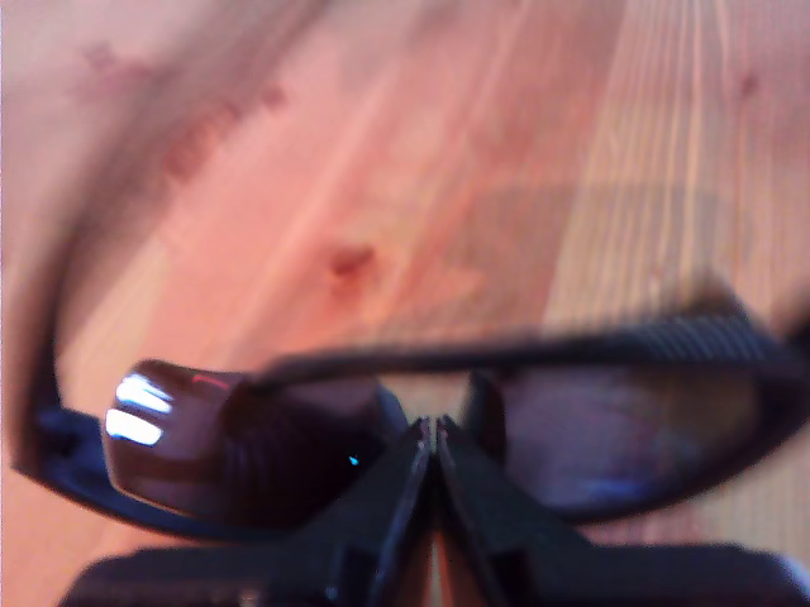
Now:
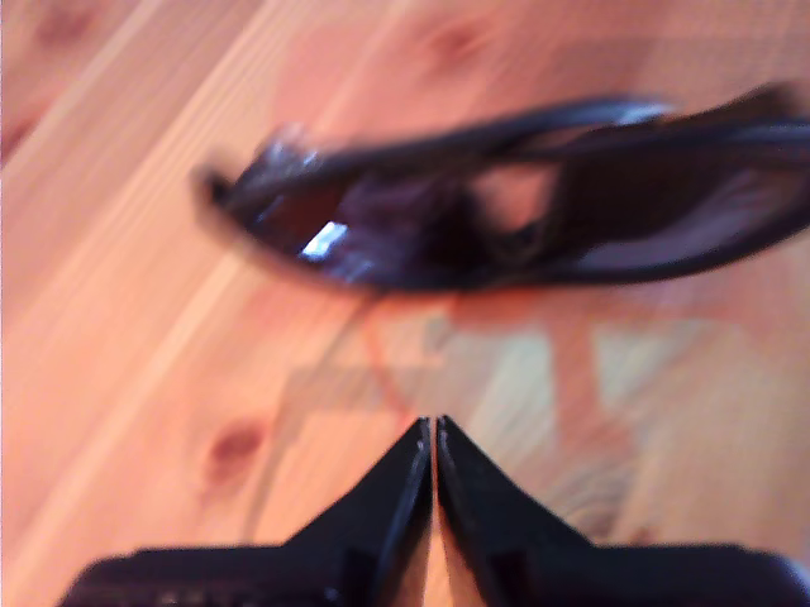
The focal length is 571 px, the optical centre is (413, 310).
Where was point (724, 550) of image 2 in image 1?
on the gripper
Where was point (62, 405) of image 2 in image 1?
out of view
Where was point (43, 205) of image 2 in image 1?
out of view
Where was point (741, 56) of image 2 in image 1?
[636, 253]
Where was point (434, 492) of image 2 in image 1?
on the gripper
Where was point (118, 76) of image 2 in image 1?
out of view
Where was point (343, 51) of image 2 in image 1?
[220, 304]
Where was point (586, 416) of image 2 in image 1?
out of view
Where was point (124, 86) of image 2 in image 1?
out of view
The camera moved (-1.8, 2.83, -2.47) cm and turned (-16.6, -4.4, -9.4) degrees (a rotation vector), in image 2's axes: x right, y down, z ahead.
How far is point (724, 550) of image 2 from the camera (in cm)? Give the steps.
In image 1: it moves with the camera, so can't triangulate
Estimated depth ~ 5.7 cm
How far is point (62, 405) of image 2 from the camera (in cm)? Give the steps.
In image 1: out of view, so can't triangulate
Estimated depth ~ 17.0 cm
